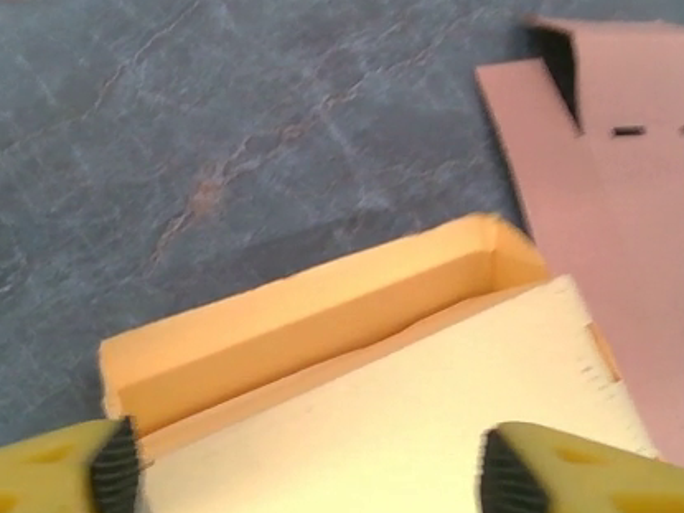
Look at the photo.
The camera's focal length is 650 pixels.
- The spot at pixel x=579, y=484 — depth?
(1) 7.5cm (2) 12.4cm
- (1) 7.5cm
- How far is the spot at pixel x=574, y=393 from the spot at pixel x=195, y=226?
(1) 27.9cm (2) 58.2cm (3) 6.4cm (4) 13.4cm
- (4) 13.4cm
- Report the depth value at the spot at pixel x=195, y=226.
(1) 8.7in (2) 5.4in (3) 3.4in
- (1) 8.7in
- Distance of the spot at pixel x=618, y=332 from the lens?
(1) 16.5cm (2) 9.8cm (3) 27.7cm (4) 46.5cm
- (3) 27.7cm
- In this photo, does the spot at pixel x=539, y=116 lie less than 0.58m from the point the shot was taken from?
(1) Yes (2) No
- (1) Yes
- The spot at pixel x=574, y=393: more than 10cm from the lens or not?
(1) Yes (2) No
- (1) Yes
